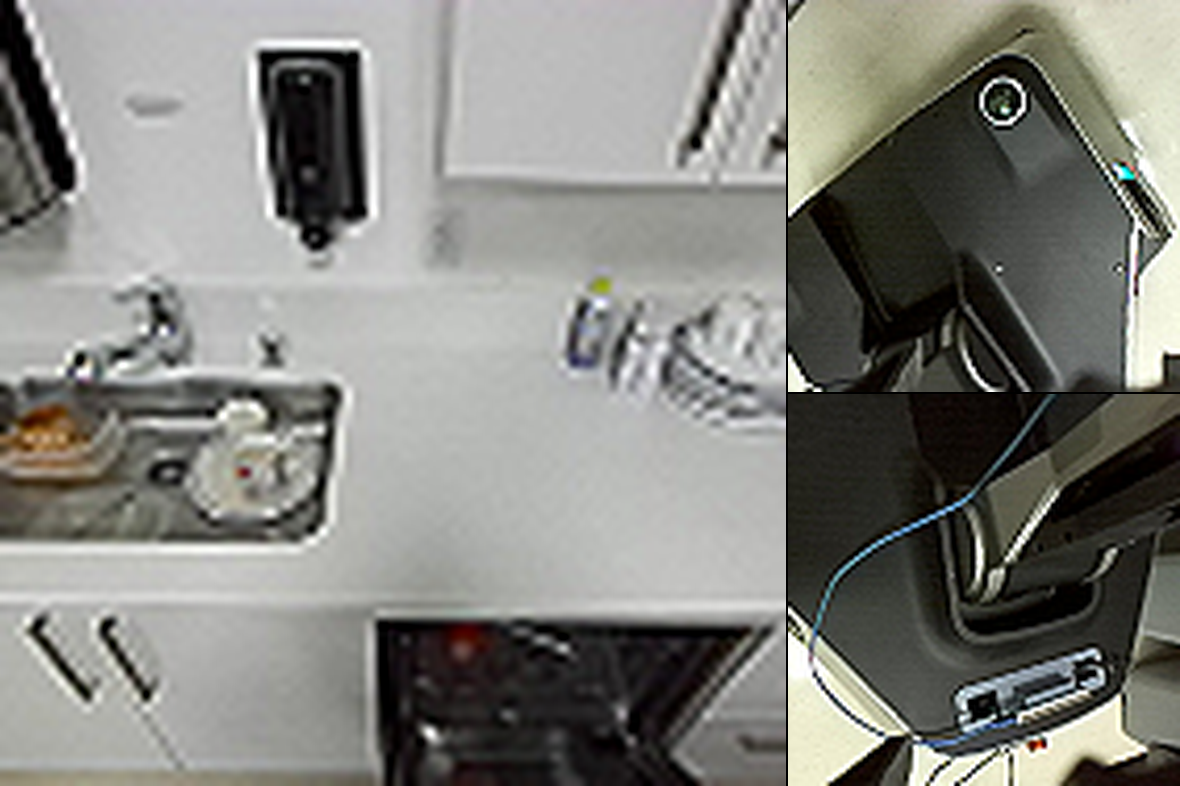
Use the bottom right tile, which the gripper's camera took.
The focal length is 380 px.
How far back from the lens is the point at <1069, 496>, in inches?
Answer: 12.4 in
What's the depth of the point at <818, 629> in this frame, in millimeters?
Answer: 373 mm
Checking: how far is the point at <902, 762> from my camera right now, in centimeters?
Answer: 10.8 cm
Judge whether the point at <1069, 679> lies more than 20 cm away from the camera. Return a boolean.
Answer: true
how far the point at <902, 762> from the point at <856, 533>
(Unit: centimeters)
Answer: 32.5 cm
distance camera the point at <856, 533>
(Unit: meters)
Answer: 0.393 m
